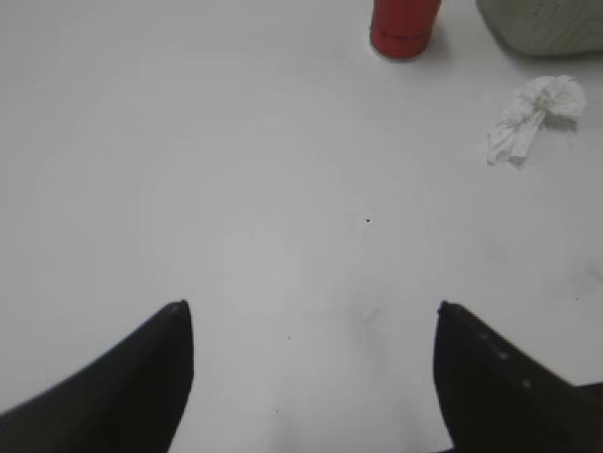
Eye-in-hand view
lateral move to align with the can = right by 8.4cm
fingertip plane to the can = 33.0cm
